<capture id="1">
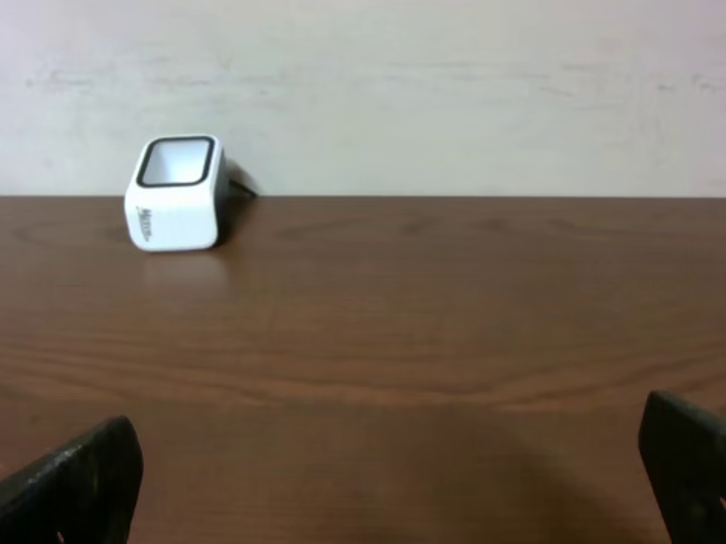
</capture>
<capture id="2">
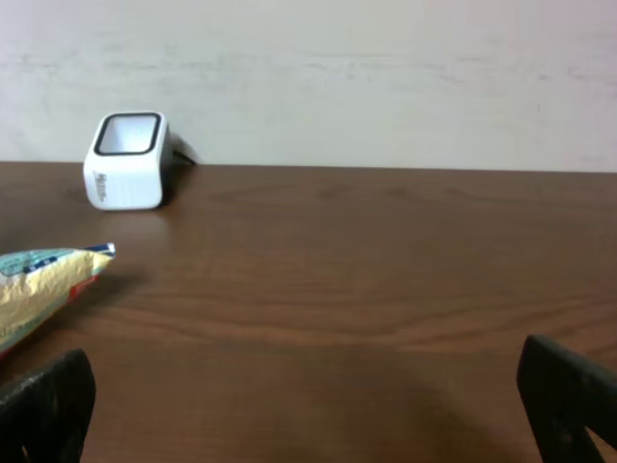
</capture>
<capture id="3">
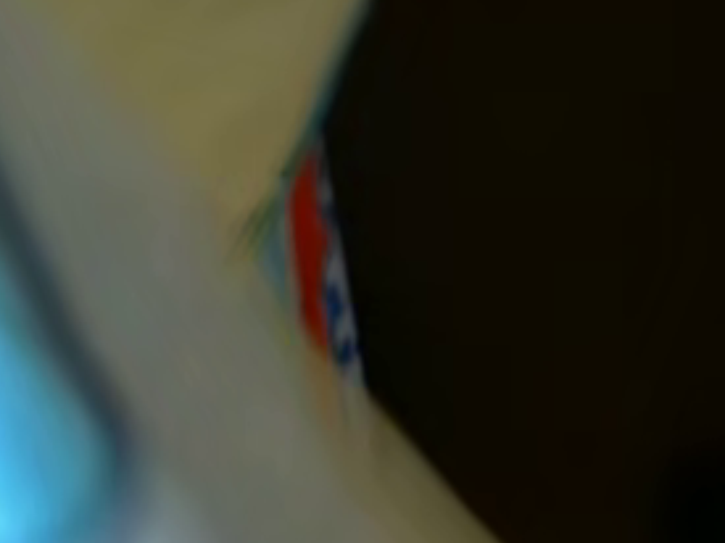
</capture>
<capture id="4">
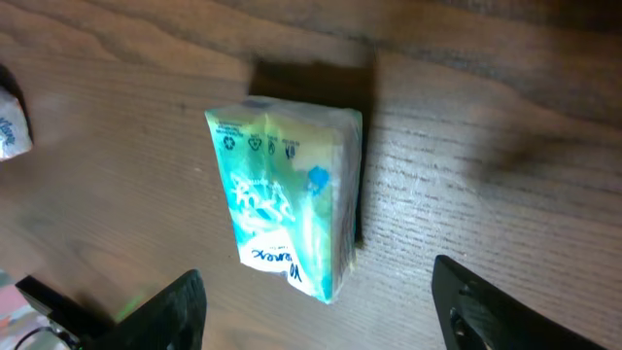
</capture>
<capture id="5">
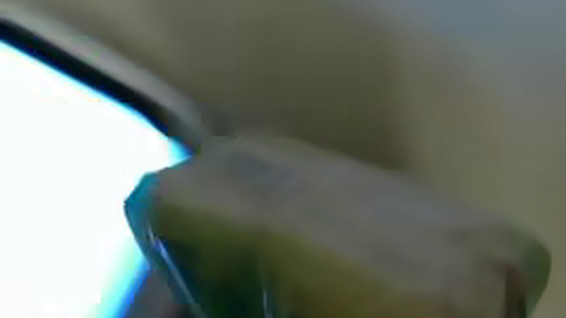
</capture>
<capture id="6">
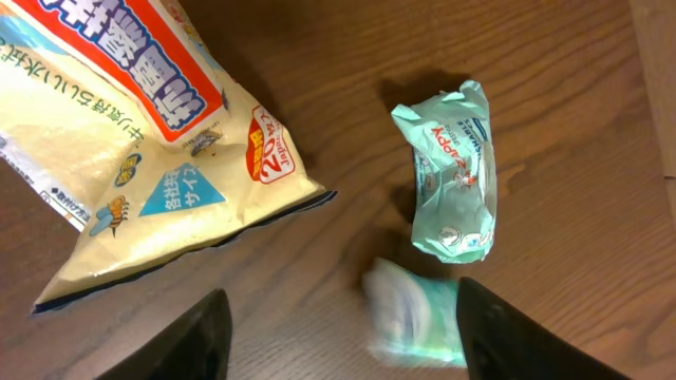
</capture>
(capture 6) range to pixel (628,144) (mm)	304
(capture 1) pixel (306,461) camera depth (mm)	283
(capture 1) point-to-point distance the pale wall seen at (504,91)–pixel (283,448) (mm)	433
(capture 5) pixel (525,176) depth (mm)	215
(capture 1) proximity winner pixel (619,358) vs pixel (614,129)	pixel (619,358)
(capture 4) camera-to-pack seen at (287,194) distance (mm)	103
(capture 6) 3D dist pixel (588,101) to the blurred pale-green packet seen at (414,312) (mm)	235
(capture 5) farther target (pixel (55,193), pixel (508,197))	pixel (508,197)
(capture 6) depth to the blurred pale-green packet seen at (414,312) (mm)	206
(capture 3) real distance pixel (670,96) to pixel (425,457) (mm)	57
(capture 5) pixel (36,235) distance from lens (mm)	166
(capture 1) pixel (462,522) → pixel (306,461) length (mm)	92
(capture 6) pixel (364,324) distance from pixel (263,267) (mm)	81
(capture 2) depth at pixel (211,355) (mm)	305
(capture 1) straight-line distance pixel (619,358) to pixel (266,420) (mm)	249
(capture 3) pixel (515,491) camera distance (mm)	112
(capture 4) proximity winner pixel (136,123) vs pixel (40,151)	pixel (136,123)
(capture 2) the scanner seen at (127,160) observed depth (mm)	463
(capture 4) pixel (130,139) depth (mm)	184
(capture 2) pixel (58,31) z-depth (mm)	525
